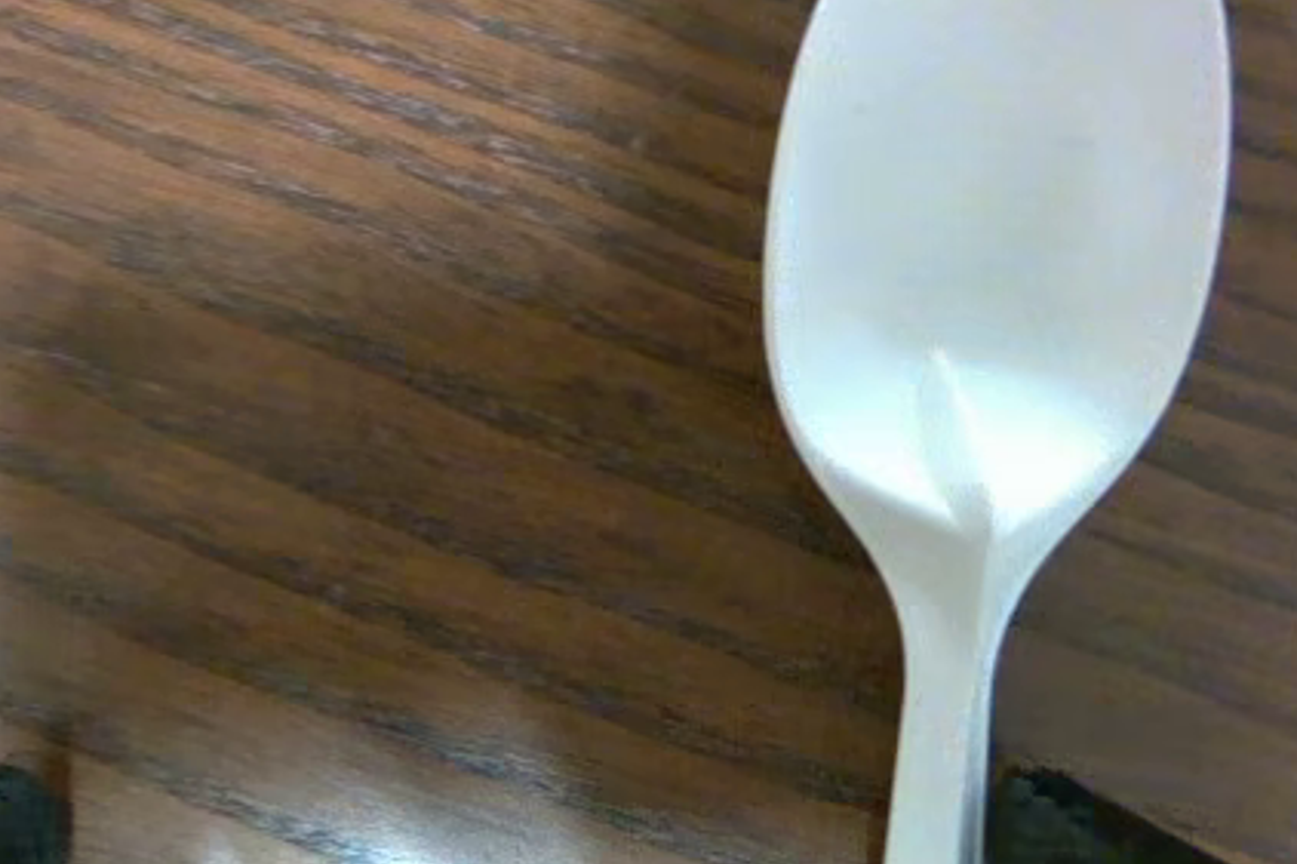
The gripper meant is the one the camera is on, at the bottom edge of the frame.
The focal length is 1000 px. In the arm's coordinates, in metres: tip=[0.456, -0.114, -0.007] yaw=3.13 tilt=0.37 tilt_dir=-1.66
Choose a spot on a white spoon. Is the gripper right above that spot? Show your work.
White spoon: pixel (1000, 179)
Spot straight below the gripper: (500, 810)
Gap right in the picture ≈ 0.039 m
Gap up in the picture ≈ 0.059 m
Picture right, in the arm's axes = (cos(yaw), sin(yaw)) = (cos(3.13), sin(3.13)) = (-1.000, 0.012)
Picture up, in the arm's axes = (-sin(yaw), cos(yaw)) = (-0.012, -1.000)
Move = gap right × picture right + gap up × picture up = 0.039 × (-1.000, 0.012) + 0.059 × (-0.012, -1.000) = (-0.040, -0.059) m
Target = tip + move = (0.456, -0.114) + (-0.040, -0.059) = (0.416, -0.173) m
Distance to move = √((-0.040)² + (-0.059)²) = 0.071 m
Lined up (within 0.02 m)? 0.071 ≥ 0.02, so no
